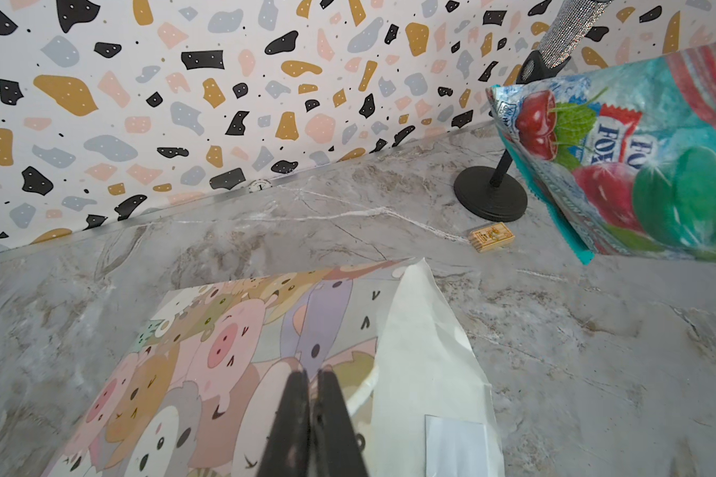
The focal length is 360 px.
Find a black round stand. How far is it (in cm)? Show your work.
Location: (488, 192)
Edges: (478, 165), (504, 221)
Size in pixels = sqrt((504 - 478)**2 + (221 - 165)**2) = 62 px
Actual size ~ 10.7 cm
Distance = focal length * actual size / size in pixels = 360 * 10.7 / 62 = 62.1 cm
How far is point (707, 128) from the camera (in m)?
0.148
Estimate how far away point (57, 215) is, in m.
0.500
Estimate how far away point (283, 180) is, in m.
0.620
